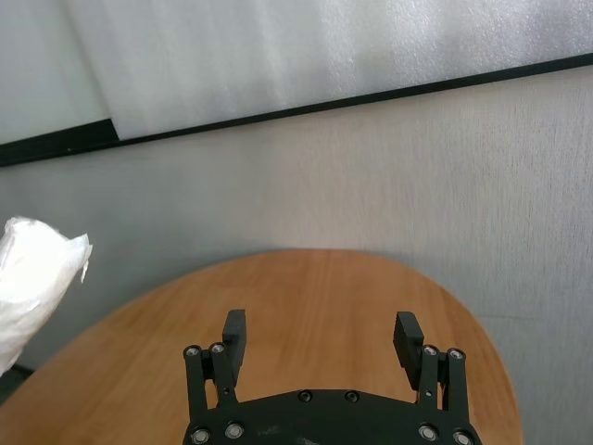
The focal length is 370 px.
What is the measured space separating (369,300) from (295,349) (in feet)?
0.40

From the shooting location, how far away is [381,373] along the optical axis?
376 millimetres

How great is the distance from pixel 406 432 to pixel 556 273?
51.9 cm

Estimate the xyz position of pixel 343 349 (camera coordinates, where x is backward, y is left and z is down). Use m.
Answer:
(-0.420, -0.054, 0.143)

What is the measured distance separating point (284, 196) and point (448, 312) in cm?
32.8

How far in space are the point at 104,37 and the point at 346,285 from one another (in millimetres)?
582

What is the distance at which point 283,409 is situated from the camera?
110mm

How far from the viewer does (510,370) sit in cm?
59.8

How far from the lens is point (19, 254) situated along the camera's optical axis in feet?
0.71

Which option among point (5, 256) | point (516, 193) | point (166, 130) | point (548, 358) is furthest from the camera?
point (166, 130)

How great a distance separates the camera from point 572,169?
17.27 inches

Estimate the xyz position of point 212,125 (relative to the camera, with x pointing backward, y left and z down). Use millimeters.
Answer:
(-604, 139, -164)

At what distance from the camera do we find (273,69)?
1.711 ft

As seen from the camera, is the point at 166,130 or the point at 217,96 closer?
the point at 217,96

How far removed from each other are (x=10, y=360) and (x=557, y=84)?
1.849 ft

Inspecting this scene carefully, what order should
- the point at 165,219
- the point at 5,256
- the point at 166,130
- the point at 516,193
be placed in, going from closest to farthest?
the point at 5,256 < the point at 516,193 < the point at 166,130 < the point at 165,219

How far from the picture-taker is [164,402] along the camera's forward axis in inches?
15.99

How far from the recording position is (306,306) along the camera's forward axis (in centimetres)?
51.1

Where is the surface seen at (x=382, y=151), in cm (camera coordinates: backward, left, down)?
(-53.0, -12.4, -10.6)

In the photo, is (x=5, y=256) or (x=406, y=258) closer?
(x=5, y=256)

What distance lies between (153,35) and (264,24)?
20.5cm

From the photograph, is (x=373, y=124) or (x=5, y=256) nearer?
(x=5, y=256)

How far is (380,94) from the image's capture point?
18.42 inches
